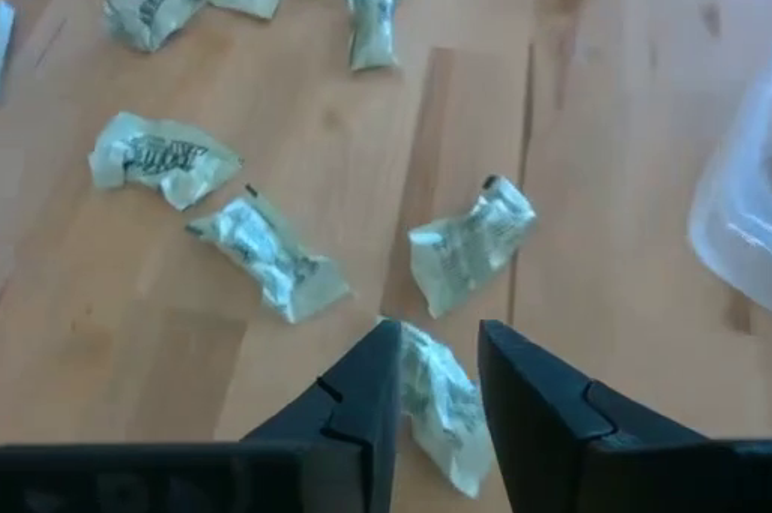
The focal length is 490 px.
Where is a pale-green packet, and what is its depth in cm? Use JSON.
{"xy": [152, 27], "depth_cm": 21.0}
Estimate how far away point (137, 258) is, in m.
0.175
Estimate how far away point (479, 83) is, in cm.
20.9
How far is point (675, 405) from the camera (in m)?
0.159
